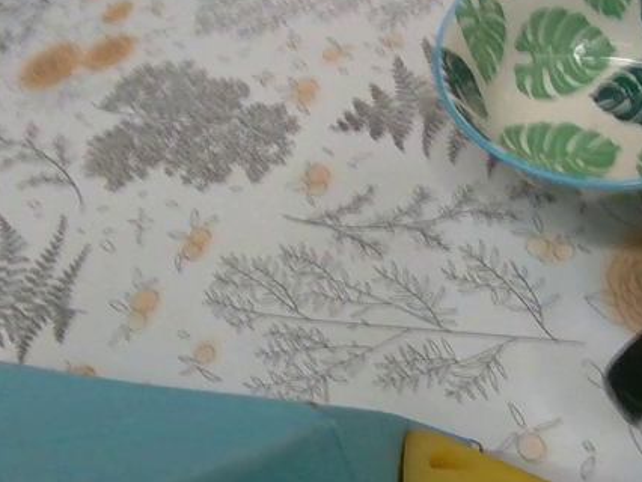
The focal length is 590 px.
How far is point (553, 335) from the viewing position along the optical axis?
8.13 inches

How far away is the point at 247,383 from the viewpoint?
0.235 m

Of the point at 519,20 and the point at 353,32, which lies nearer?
the point at 519,20

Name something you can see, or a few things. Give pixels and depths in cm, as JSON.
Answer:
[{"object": "leaf-patterned ceramic bowl", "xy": [617, 54], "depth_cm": 24.2}]

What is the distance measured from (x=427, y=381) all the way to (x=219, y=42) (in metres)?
0.236

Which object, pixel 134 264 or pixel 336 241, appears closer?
pixel 336 241

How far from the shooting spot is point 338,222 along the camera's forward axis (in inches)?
10.26

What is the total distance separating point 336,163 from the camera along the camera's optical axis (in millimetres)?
278

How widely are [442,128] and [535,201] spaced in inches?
2.31

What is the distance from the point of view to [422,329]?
224 mm

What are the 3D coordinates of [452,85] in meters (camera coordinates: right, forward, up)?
(0.049, 0.214, 0.058)

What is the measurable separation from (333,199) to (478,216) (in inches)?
2.59

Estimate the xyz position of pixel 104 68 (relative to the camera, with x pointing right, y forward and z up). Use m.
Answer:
(-0.129, 0.368, 0.103)

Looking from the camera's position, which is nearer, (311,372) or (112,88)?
(311,372)

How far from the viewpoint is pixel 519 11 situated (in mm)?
238

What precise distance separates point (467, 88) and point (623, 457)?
14.3 cm

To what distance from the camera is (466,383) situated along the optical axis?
8.19 inches

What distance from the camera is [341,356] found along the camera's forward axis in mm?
228
